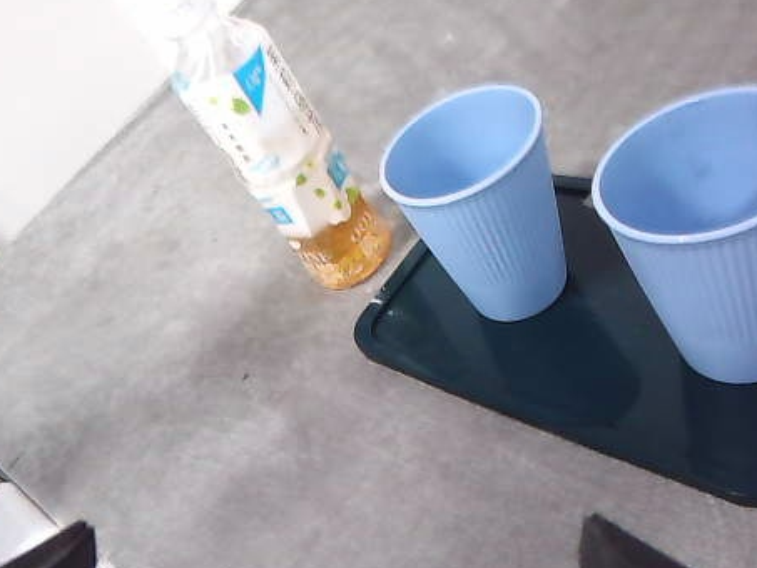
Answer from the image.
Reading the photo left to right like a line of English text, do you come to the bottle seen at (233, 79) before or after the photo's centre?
Before
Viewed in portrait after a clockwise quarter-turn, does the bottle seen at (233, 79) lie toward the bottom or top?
Top
